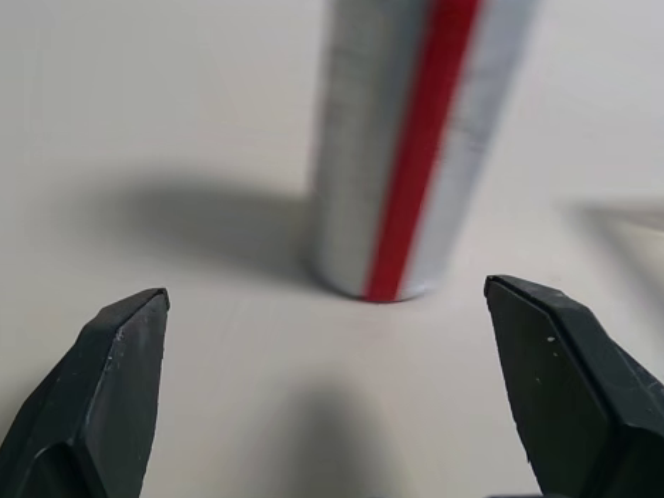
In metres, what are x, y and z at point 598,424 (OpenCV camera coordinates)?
(0.039, 0.026, 0.082)

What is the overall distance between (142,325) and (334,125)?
8.2cm

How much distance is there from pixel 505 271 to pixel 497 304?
88 millimetres

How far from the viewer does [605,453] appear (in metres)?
0.081

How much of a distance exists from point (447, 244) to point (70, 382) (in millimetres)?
128

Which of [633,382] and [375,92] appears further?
[375,92]

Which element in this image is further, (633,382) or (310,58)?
(310,58)

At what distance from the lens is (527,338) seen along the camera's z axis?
109mm

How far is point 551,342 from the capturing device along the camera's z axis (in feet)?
0.326

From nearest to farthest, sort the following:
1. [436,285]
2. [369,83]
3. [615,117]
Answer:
[369,83]
[436,285]
[615,117]

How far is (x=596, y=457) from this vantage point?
8.3cm

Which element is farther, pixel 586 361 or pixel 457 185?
pixel 457 185

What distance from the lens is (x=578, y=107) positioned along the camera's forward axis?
30.8 cm

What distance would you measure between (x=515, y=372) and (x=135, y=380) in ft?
0.243

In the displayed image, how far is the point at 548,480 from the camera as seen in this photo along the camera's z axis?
0.097 meters

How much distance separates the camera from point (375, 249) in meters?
0.174

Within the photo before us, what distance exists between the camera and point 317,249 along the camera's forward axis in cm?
19.1

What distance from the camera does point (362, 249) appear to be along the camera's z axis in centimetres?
17.6

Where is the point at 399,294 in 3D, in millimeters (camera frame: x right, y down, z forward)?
(23, 15, 188)

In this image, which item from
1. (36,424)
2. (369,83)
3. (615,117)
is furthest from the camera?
(615,117)

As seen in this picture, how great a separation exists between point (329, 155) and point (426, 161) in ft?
0.096

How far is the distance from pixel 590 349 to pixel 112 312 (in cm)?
8.5

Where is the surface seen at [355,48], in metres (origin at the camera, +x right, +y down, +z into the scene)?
(0.006, -0.049, 0.141)
